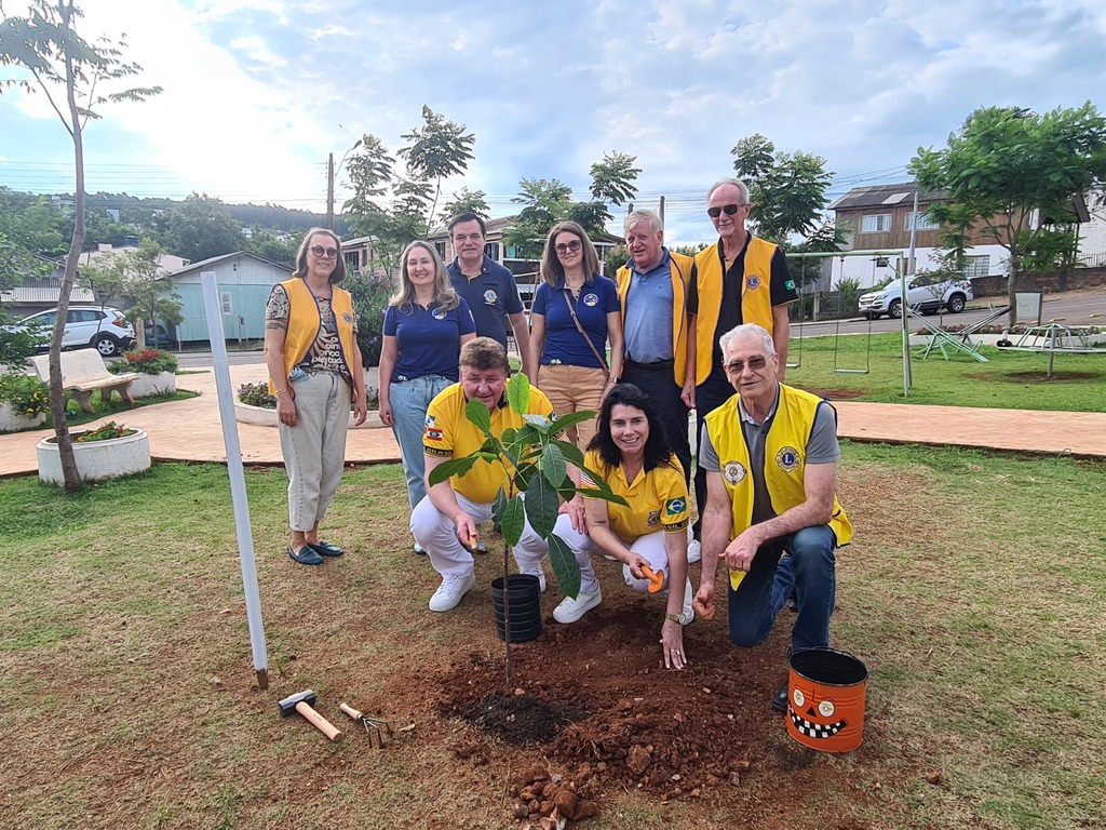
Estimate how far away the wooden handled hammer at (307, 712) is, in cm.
228.3
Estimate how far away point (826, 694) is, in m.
2.02
